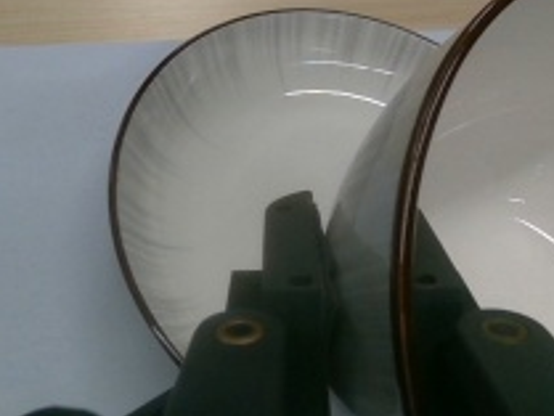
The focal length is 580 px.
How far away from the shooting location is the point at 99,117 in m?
0.219

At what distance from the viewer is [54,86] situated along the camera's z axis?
0.721ft

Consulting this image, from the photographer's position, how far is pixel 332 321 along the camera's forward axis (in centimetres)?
8.1

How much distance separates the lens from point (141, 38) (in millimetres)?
277

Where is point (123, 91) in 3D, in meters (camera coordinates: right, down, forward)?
(-0.061, -0.046, 0.228)

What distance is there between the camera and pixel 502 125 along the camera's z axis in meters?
0.119

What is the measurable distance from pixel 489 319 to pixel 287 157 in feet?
0.544

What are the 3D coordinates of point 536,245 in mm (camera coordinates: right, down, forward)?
(61, 9, 135)

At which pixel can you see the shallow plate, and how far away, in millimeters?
(253, 139), 227 millimeters

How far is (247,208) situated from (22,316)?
84mm

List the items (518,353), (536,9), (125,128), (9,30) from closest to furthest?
(518,353) → (536,9) → (125,128) → (9,30)

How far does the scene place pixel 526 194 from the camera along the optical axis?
0.132 meters

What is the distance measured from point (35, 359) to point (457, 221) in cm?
12.5

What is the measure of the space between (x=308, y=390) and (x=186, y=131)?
0.148 metres

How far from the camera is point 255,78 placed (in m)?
0.229

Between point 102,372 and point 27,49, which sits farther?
point 27,49

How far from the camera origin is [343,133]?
0.245m

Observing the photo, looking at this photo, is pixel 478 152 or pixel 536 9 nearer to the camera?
pixel 536 9
